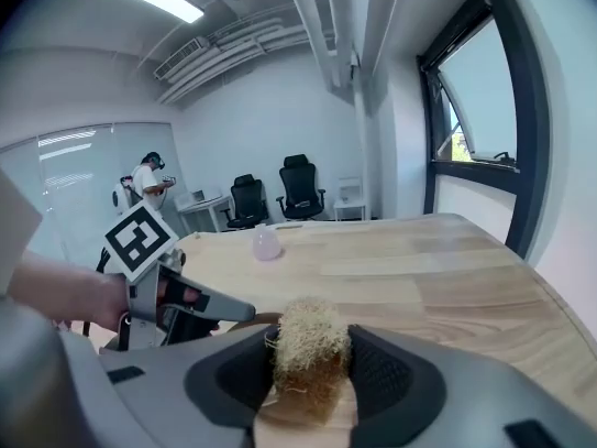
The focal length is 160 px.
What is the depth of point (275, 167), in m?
2.348
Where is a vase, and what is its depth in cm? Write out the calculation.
Location: (265, 244)
Endpoints: (252, 249), (277, 238)
Size in the image = √((277 − 252)² + (249 − 238)²) = 27 px
Actual size ≈ 7.8 cm
Distance = focal length × actual size ÷ size in the image = 160 × 7.8 ÷ 27 = 46.2 cm
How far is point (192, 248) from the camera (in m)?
0.648
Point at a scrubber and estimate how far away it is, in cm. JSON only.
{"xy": [309, 351], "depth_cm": 7.8}
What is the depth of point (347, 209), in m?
2.253
